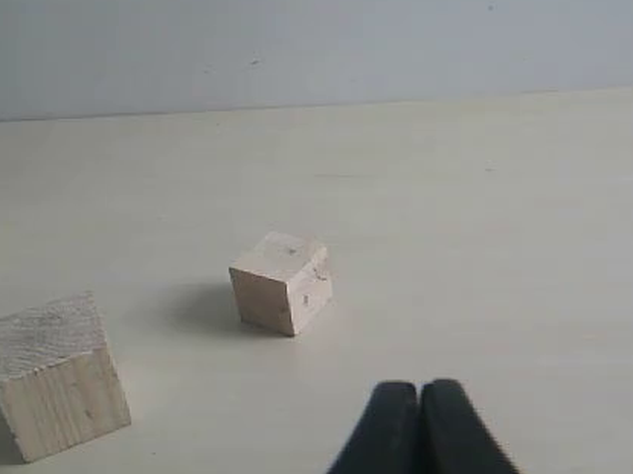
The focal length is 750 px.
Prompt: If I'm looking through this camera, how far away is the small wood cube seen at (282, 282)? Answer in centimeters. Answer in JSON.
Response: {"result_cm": 40.0}

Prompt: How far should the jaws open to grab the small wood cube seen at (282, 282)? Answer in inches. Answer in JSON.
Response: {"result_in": 2.2}

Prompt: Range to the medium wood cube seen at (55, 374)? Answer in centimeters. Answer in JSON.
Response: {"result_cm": 33.9}

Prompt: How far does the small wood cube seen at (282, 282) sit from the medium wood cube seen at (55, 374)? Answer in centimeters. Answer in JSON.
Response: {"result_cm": 11.5}

